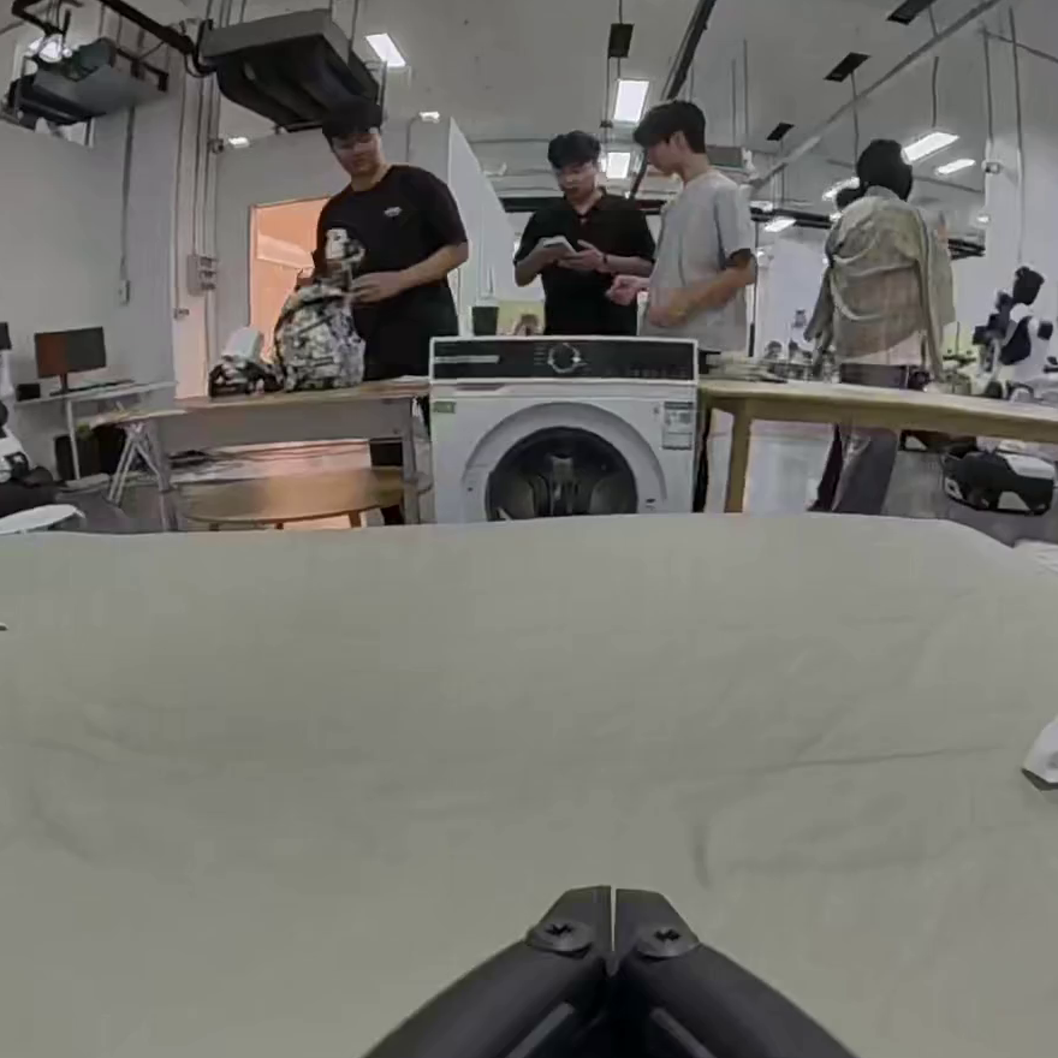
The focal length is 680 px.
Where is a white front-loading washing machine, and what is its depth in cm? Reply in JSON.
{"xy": [582, 425], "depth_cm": 145.7}
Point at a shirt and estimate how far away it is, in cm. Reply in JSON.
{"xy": [702, 226], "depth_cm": 193.0}
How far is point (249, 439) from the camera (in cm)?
155.0
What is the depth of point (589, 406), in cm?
143.9
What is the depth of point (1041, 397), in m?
3.589
